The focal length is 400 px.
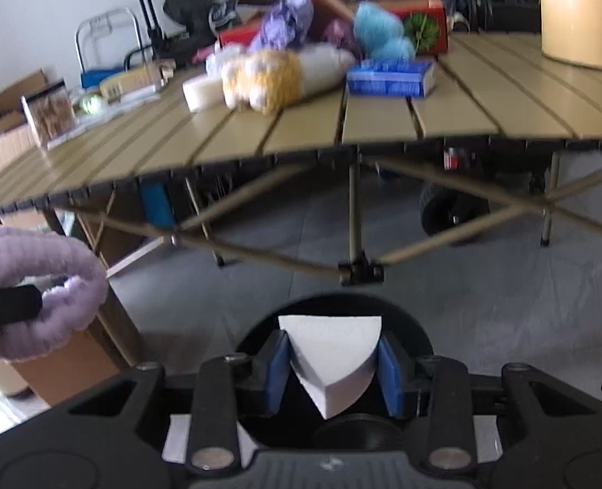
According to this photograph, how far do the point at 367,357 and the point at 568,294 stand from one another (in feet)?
2.667

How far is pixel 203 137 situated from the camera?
14.36 inches

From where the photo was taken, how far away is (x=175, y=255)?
1.161 meters

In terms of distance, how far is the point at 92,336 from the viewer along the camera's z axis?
622mm

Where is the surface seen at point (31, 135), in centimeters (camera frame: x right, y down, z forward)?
(-71.6, -28.2, 86.1)

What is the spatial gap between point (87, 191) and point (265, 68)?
0.656ft

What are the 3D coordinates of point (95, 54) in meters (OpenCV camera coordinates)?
(-0.834, -0.749, 1.333)

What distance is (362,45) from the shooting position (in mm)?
400

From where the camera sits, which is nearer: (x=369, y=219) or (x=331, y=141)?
(x=331, y=141)

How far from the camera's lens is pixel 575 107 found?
0.930 ft

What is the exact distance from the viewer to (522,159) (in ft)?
3.206

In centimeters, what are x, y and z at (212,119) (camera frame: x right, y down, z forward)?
(-9.6, -13.3, 40.9)

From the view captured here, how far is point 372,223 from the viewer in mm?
1087

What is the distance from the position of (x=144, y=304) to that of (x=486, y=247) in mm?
882

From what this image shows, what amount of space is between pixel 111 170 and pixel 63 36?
1462mm

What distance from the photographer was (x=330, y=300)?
0.490m

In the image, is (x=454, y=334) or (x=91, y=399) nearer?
(x=91, y=399)

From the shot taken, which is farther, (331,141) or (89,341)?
(89,341)

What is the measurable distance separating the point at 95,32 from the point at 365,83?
144.0 cm

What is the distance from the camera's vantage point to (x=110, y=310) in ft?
2.470

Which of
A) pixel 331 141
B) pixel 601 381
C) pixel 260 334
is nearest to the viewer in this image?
pixel 331 141

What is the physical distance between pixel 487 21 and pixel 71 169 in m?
0.755

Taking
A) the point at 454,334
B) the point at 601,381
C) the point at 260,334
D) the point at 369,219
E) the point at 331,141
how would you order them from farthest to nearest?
1. the point at 369,219
2. the point at 454,334
3. the point at 601,381
4. the point at 260,334
5. the point at 331,141
